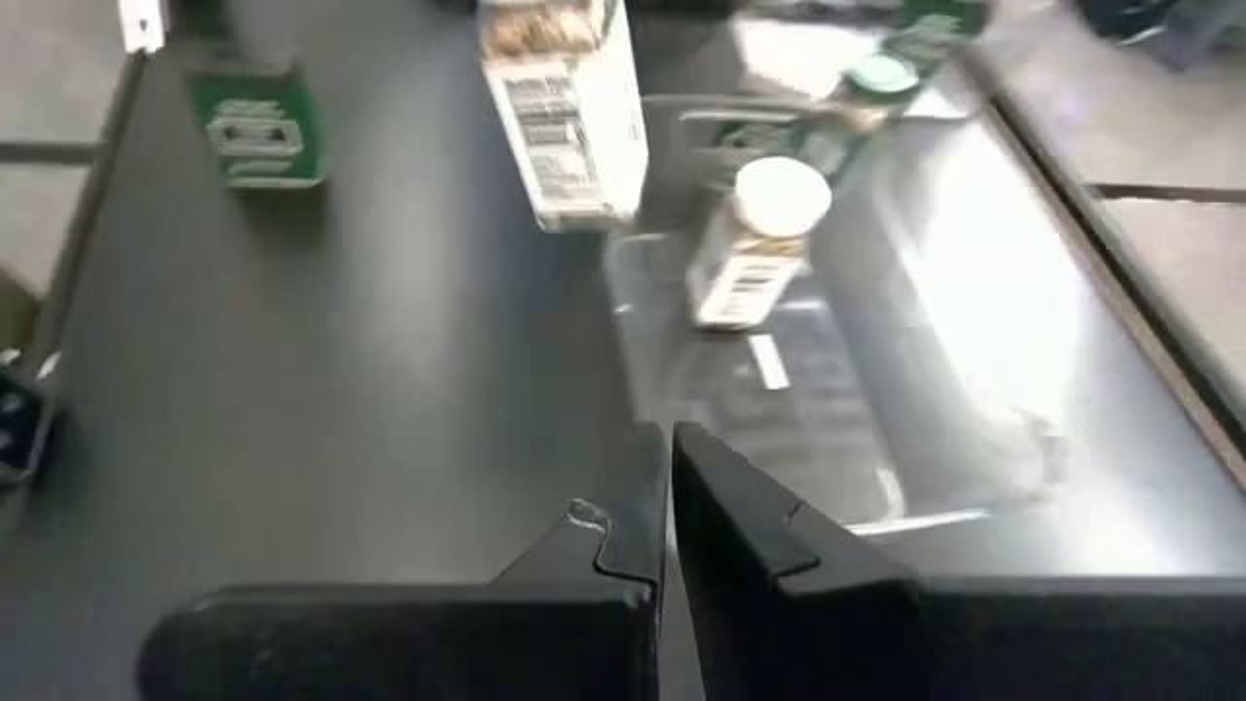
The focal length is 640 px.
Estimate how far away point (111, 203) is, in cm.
38.4
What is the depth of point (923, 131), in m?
0.58
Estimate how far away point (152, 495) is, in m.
0.30
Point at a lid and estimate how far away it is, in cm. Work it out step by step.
Location: (781, 185)
Edge pixels: (734, 197), (830, 197)
Apparent size = 830 - 734 = 96 px
Actual size ≈ 5.0 cm
Depth = focal length × actual size / apparent size = 640 × 5.0 / 96 = 33.3 cm
